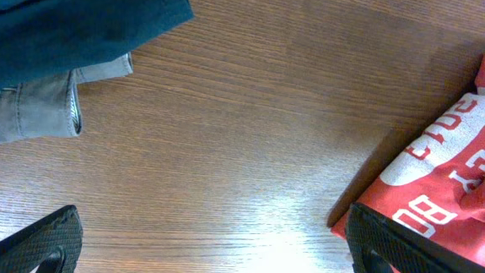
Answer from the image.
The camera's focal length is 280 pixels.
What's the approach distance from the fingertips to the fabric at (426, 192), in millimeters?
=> The axial distance from the jaws to the fabric at (426, 192) is 144 millimeters.
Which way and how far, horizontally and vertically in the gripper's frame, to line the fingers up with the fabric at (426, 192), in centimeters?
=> Aligning the claw with the fabric at (426, 192) in the gripper's own frame takes 21 centimeters right and 11 centimeters down.
